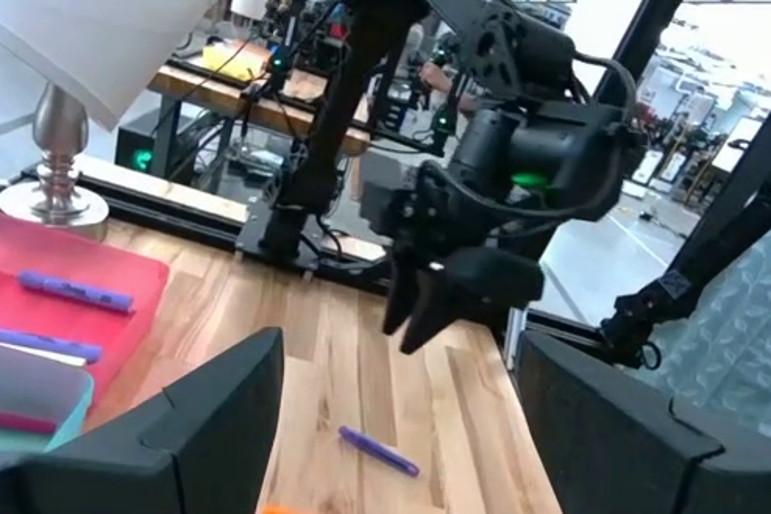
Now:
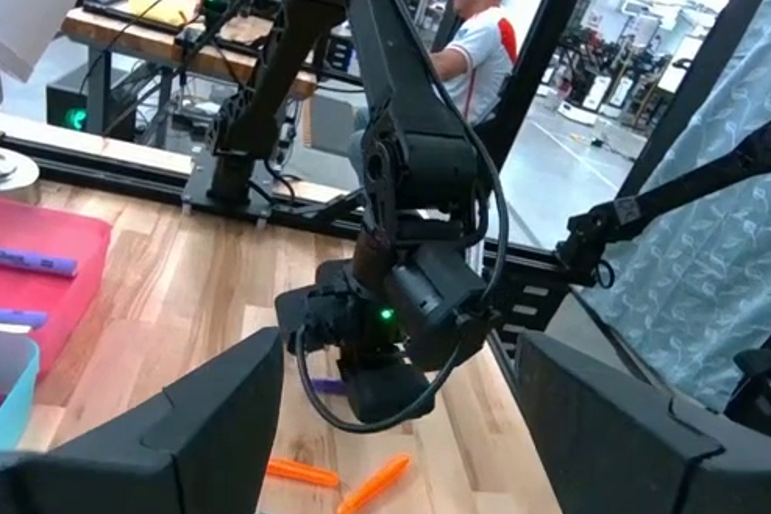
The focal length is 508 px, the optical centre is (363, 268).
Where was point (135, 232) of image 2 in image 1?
[188, 274]
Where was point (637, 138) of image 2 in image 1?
[689, 214]
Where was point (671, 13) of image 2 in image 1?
[728, 93]
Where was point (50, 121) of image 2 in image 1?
[118, 159]
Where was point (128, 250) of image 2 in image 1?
[181, 292]
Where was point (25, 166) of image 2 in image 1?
[97, 204]
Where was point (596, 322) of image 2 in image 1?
hidden
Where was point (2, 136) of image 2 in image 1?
[80, 176]
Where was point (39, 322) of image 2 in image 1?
[94, 356]
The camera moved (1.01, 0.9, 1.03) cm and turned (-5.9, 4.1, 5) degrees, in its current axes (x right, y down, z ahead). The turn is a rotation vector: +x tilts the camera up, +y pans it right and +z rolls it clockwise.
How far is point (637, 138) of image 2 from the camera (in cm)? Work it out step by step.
Same point in image 1: (689, 214)
Lens distortion: small
With the camera's turn undone = (689, 214) rotated by (5.9, -4.1, -5) degrees = (637, 138)
Shift in x = 637 - 637 = 0 px, too small to triangulate
Depth by eye ~ 478.9 cm
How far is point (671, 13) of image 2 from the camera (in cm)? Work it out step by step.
Same point in image 1: (728, 93)
Lens distortion: small
With the camera's turn undone = (728, 93) rotated by (5.9, -4.1, -5) degrees = (671, 12)
Shift in y = 12 - 13 = -1 px, too small to triangulate
Depth by eye ~ 446.6 cm
